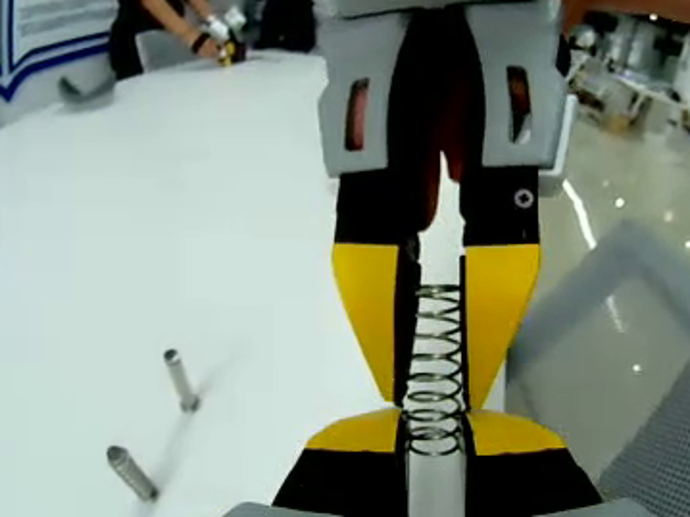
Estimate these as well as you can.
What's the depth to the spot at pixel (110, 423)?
0.258 m

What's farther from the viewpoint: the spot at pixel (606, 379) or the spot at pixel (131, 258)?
the spot at pixel (131, 258)

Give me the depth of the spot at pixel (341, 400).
0.304 m

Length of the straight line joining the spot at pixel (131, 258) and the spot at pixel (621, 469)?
0.496 m

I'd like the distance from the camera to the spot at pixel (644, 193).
2.718 m

